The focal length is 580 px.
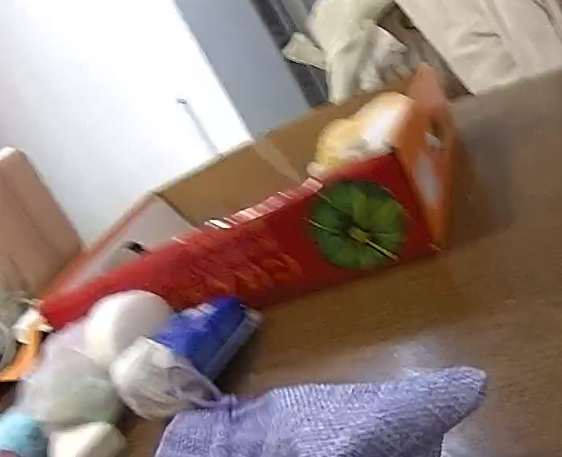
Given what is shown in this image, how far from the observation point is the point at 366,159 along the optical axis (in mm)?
314

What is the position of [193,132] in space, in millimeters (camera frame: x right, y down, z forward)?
(-483, -538, 3168)

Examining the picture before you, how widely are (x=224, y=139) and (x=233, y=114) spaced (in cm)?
17.0

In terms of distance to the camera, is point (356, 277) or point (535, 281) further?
point (356, 277)

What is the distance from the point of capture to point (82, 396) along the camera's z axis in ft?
1.102

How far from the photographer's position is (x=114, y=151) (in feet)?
11.158

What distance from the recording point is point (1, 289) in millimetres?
753

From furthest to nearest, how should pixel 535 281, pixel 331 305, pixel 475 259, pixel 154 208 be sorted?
pixel 154 208
pixel 331 305
pixel 475 259
pixel 535 281

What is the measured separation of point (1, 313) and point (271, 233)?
54.4 centimetres

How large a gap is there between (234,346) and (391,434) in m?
0.229

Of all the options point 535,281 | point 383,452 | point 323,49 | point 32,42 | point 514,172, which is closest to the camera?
point 383,452

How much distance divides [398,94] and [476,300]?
0.872 ft

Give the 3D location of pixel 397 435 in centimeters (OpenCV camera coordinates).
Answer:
(2.7, 4.7, 12.7)

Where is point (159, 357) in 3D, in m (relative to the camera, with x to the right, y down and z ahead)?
(-0.066, 0.067, 0.303)

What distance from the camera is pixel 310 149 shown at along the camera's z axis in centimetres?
56.5

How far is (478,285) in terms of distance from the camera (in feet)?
0.915

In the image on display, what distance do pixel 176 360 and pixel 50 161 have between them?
3.665 metres

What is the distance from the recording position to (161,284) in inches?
15.53

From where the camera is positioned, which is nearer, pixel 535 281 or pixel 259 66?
pixel 535 281

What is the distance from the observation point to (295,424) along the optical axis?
0.453 ft

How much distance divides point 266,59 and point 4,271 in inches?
116.26

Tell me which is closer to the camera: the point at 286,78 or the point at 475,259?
the point at 475,259

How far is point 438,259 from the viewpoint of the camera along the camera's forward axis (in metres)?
0.325
